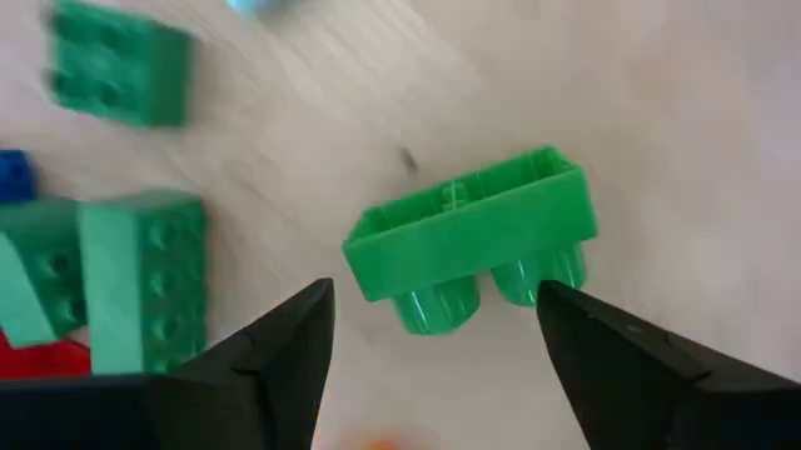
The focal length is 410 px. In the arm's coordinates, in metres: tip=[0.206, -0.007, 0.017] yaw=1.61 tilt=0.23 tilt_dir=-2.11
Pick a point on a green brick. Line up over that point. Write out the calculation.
Green brick: at (474, 255)
Where the gripper would land: (442, 290)
Offset right in the image ≈ 0.008 m
Offset up in the image ≈ 0.011 m
Image right, in the arm's axes = (cos(yaw), sin(yaw)) = (cos(1.61), sin(1.61)) = (-0.039, 0.999)
Image up, in the arm's axes = (-sin(yaw), cos(yaw)) = (-0.999, -0.039)
Move = offset right × image right + offset up × image up = 0.008 × (-0.039, 0.999) + 0.011 × (-0.999, -0.039) = (-0.011, 0.008) m
Target = tip + move = (0.206, -0.007) + (-0.011, 0.008) = (0.195, 0.001) m
Length of the move = √((-0.011)² + 0.008²) = 0.014 m
Lined up to begin with (within 0.02 m)? 0.014 < 0.02, so yes
